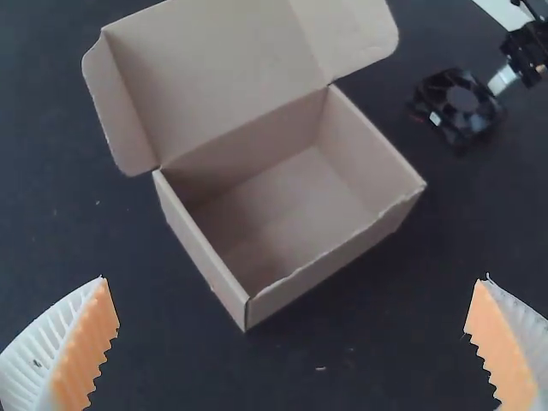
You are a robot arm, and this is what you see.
> The surface at x=477, y=29 vs the surface at x=15, y=318: is the first one nearer the camera?
(A) No
(B) Yes
(A) No
> How much distance lies between the surface at x=373, y=53 and the surface at x=477, y=29, point to point?
(A) 21.7 in
(B) 46.0 in
(C) 14.9 in
(D) 31.6 in
(C) 14.9 in
> camera to the surface at x=205, y=37 distance pls
(A) 5.1 in
(B) 8.3 in
(C) 13.7 in
(C) 13.7 in
> Judging from the image, how far is the surface at x=205, y=37 from the surface at x=271, y=82?
(A) 1.3 in
(B) 2.7 in
(B) 2.7 in
